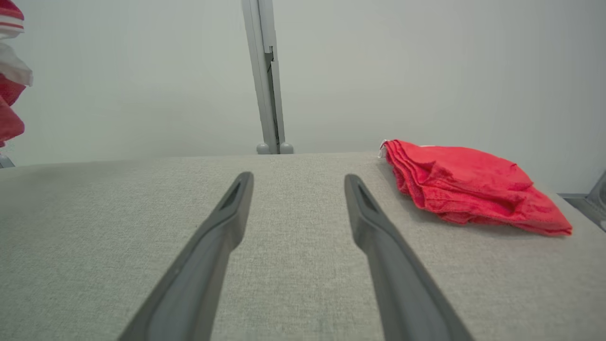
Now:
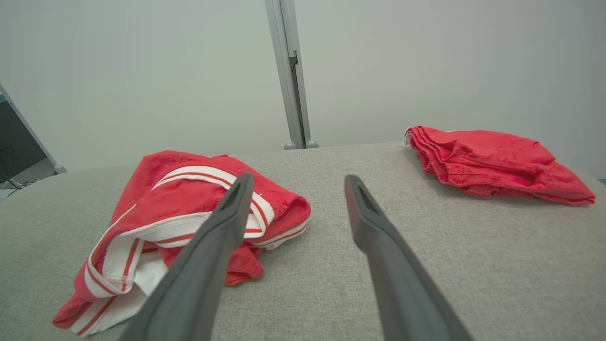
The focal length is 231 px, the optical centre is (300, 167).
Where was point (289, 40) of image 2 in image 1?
[264, 34]
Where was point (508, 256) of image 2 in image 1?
[485, 298]
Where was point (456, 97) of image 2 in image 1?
[433, 107]
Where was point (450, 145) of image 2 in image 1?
[429, 166]
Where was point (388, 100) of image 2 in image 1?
[366, 105]
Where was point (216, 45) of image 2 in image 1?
[183, 32]
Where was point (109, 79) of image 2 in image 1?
[59, 62]
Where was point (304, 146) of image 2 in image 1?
[277, 148]
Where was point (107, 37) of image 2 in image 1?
[57, 14]
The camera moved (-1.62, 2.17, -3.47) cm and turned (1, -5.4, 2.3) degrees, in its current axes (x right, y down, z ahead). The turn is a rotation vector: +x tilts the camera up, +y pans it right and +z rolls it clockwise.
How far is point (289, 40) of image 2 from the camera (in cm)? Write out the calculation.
Match in image 1: (264, 34)
Lens distortion: small
Corrected for the turn = (264, 34) rotated by (-1, 5.4, -2.3) degrees = (281, 42)
Parallax in x = 281 - 289 = -8 px, too small to triangulate
Depth ≈ 57.4 cm
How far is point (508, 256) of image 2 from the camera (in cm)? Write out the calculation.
Match in image 1: (485, 298)
Lens distortion: too large to triangulate
Depth ≈ 19.0 cm
